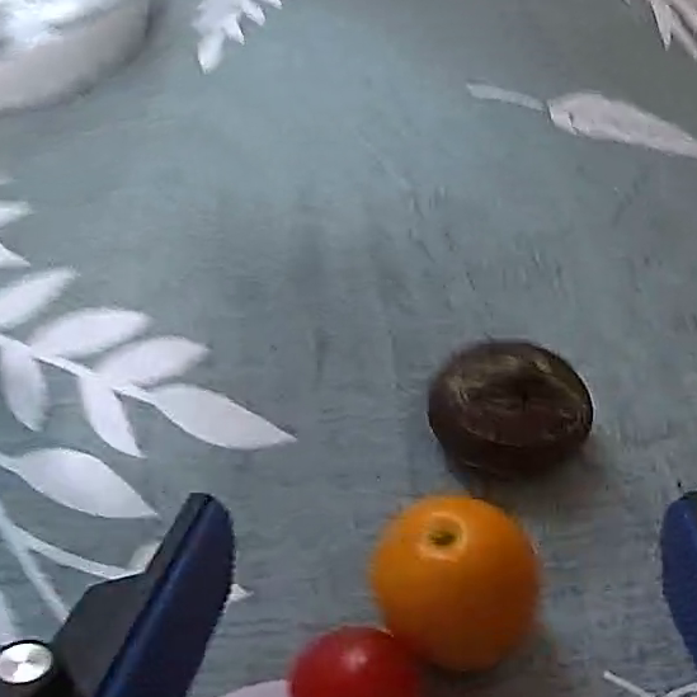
Which way do you tap the wrinkled dark fruit at <511, 408>, left or right in this view, to close the gap between it and the cherry tomato at <358, 693>? Left.
If you pan a magnifier upward starting at the photo's bottom edge, which of the cherry tomato at <358, 693> or the wrinkled dark fruit at <511, 408> does it pass over first? The cherry tomato.
